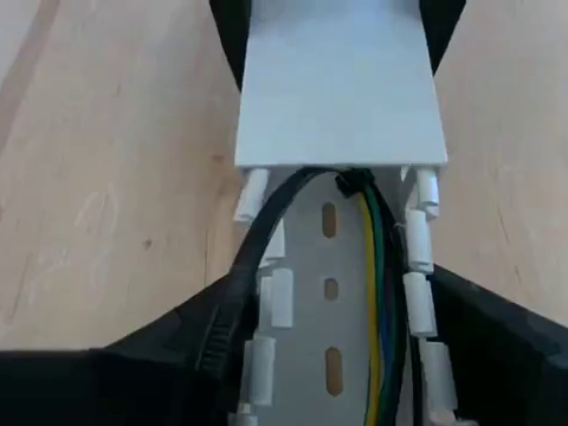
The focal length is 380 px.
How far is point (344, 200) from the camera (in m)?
0.135
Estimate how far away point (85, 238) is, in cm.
13.9
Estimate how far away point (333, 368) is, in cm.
11.5
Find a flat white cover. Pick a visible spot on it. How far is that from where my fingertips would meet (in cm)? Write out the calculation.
Where the fingertips would meet: pixel (335, 284), depth ≈ 11.0 cm
Flat white cover: pixel (340, 88), depth ≈ 9.9 cm
Forward = object depth - fingertip depth = 9.9 - 11.0 = -1.1 cm
Right of the fingertips ≈ 0.0 cm
Down from the fingertips ≈ -5.2 cm
Straight-line distance = √(forward² + right² + down²) = √((-1.1)² + 0.0² + (-5.2)²) = 5.3 cm
